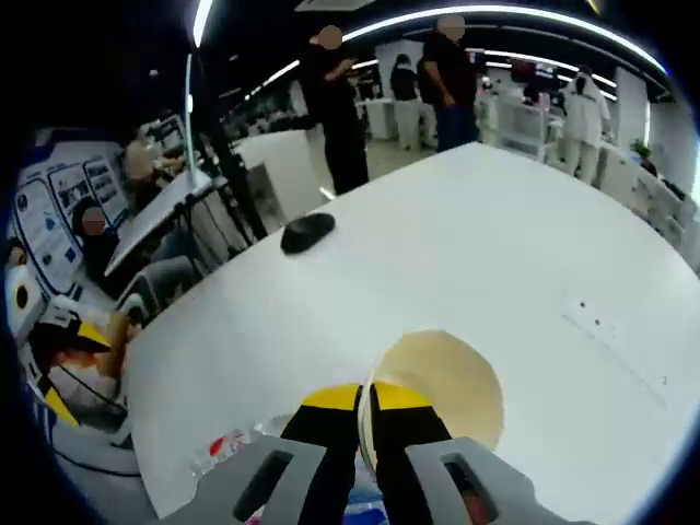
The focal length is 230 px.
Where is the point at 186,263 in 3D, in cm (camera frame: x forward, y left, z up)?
(91.0, 86.3, 5.6)

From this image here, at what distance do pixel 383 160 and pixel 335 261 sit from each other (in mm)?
2846

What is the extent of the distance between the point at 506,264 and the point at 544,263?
6.6 cm

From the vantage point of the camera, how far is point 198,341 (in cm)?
25.6

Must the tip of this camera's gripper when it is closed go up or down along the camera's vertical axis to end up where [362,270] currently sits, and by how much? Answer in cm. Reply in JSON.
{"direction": "up", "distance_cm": 6.0}

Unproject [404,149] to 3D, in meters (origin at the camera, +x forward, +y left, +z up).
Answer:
(3.004, -0.625, 1.828)

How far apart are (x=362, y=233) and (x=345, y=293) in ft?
0.402

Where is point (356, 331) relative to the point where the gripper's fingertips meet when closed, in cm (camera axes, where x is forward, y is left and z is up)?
(11.2, 1.7, -0.5)

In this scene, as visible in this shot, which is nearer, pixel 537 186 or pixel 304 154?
pixel 537 186

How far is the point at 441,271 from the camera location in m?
0.280

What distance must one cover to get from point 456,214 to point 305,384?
34.2cm

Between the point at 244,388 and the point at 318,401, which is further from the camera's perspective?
the point at 244,388

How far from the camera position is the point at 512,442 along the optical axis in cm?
12.8

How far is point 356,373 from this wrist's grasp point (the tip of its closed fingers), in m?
0.089

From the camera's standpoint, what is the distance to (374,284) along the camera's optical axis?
0.283 metres

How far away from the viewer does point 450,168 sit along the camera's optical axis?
0.516 m

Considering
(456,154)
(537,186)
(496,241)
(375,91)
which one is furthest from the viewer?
(375,91)

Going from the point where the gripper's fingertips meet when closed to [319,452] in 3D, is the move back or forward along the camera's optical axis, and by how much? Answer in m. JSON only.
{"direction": "back", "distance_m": 0.079}

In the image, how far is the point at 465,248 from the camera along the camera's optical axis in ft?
0.993

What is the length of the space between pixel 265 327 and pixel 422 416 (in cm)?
23.6

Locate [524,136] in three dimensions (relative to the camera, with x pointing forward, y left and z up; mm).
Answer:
(1428, -1471, 1248)

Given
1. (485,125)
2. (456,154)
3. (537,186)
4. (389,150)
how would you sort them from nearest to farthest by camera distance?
(537,186) < (456,154) < (485,125) < (389,150)

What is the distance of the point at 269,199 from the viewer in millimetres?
1690

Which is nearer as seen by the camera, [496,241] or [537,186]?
[496,241]

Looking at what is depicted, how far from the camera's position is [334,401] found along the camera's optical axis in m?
0.081

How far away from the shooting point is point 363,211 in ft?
1.358

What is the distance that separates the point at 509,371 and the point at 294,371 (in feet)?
0.699
